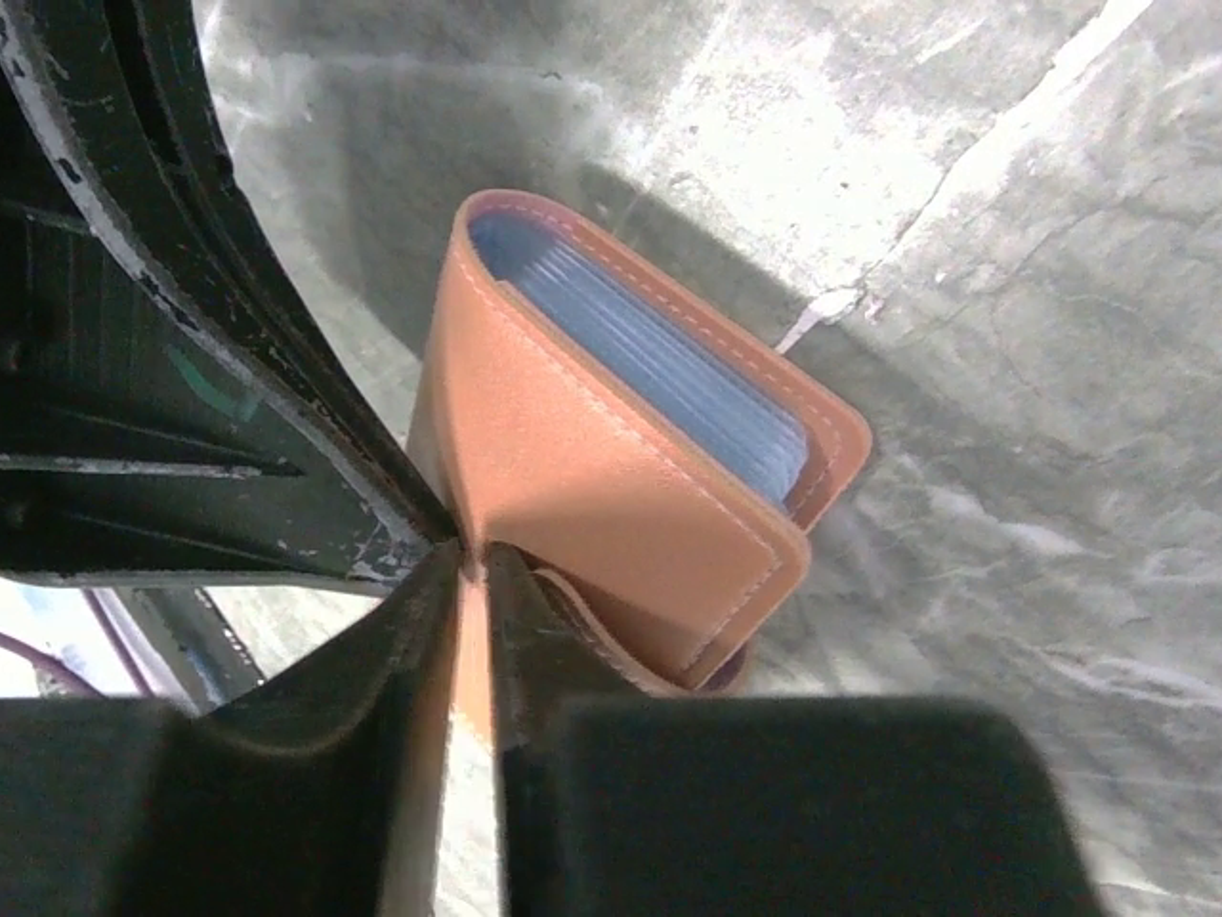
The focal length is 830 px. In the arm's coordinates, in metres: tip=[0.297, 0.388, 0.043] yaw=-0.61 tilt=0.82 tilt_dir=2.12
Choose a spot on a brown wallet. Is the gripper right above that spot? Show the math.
Brown wallet: pixel (569, 476)
Spot straight below the gripper: (472, 558)
Offset right in the picture ≈ 0.021 m
Offset up in the picture ≈ 0.027 m
Picture right, in the arm's axes = (cos(yaw), sin(yaw)) = (cos(-0.61), sin(-0.61)) = (0.820, -0.573)
Picture up, in the arm's axes = (-sin(yaw), cos(yaw)) = (0.573, 0.820)
Move = offset right × picture right + offset up × picture up = 0.021 × (0.820, -0.573) + 0.027 × (0.573, 0.820) = (0.033, 0.010) m
New position = tip + move = (0.297, 0.388) + (0.033, 0.010) = (0.330, 0.398) m
Length of the move = √(0.033² + 0.010²) = 0.034 m
Lined up (within 0.02 m)? 0.034 ≥ 0.02, so no
